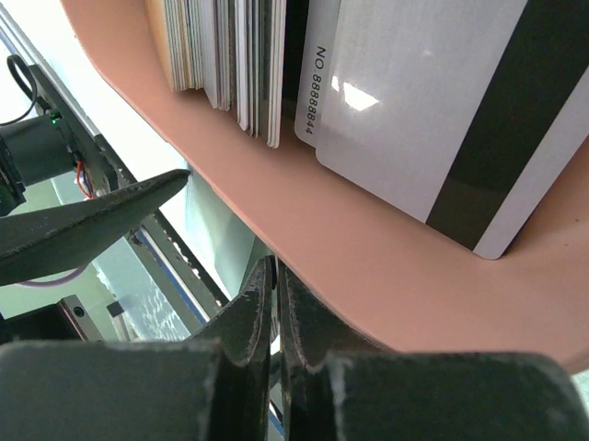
How much distance separates the camera from point (201,173)?
Answer: Approx. 112 millimetres.
How far is point (255,289) from where the picture was taken?
Answer: Approx. 107 millimetres.
camera to point (273,157) longer than camera to point (102,352)? Reply YES or NO.
Answer: YES.
What depth does the camera see point (261,211) at?
Answer: Approx. 104 millimetres.
Give me the direct distance from point (401,194) to point (255,289).
Answer: Approx. 46 millimetres.
Tell me how far into the scene point (401,194) sits, measured from the camera.
Answer: Approx. 101 millimetres.
Q: distance between point (102,352) and point (220,163)?
Answer: Approx. 86 millimetres.
